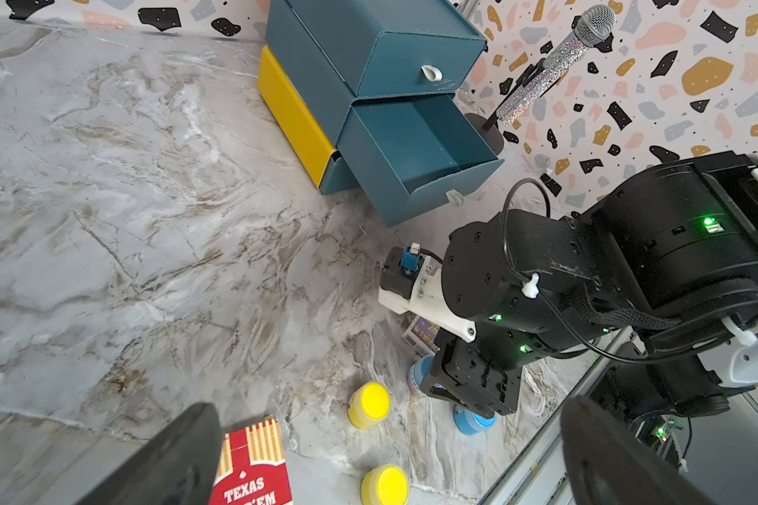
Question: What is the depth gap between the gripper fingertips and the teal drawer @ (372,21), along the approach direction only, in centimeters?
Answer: 31.4 cm

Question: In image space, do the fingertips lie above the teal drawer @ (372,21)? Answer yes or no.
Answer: No

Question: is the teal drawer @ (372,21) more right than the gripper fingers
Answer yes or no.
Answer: No

